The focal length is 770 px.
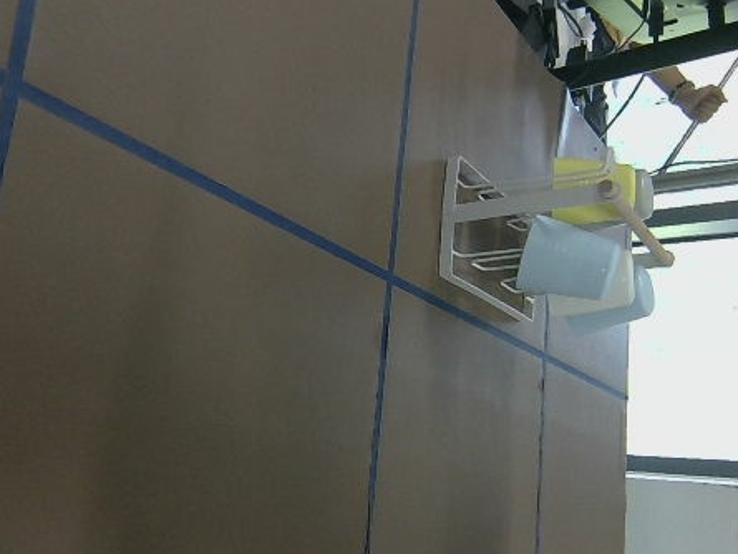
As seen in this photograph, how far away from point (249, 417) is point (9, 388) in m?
0.192

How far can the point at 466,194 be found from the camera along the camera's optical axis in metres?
0.859

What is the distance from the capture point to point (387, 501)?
2.274 feet

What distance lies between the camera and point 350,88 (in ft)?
2.263

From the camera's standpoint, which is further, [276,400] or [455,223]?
[455,223]

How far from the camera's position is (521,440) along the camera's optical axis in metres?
0.965

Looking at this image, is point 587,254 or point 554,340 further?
point 554,340

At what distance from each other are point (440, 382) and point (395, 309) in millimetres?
112

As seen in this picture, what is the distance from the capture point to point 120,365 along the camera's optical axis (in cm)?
45.3

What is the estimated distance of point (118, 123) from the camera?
1.535 ft

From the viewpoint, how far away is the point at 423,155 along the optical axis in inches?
31.28

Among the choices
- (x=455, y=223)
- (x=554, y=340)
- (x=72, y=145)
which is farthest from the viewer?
(x=554, y=340)

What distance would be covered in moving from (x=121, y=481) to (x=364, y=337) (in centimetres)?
28.2

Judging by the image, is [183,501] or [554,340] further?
[554,340]

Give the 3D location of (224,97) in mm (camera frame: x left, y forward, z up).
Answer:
(103, 551, 127)

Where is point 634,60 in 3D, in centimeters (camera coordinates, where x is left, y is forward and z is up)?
(-40.4, 123.1, 33.0)

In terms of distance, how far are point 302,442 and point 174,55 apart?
298 millimetres

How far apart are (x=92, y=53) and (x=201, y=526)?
30.6cm

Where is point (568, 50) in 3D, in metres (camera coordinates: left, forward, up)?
(-0.364, 1.476, 0.415)

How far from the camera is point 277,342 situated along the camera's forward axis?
580 mm

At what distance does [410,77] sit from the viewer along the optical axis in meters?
0.782

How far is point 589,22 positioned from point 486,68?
75.5 centimetres

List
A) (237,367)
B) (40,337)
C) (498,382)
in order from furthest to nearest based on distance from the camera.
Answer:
(498,382), (237,367), (40,337)
